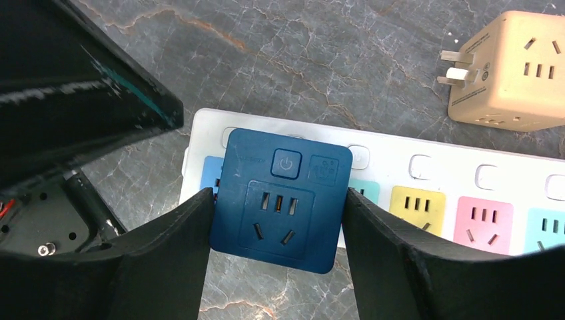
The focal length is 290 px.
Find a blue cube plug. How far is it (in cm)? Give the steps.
Pixel: (285, 173)
Edge pixels: (269, 262), (292, 137)
Apparent span = √((292 − 269)² + (262 − 137)²) = 127 px
Real span ≈ 5.8 cm
Distance from the camera = focal length × real span ÷ apparent span = 290 × 5.8 ÷ 127 = 13.2 cm
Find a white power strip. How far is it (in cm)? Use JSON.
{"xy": [462, 171], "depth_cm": 18.2}
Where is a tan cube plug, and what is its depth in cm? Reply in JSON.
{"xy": [505, 79], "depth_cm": 15.8}
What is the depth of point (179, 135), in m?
0.230
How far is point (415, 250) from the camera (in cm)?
7.1
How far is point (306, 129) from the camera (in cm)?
19.3
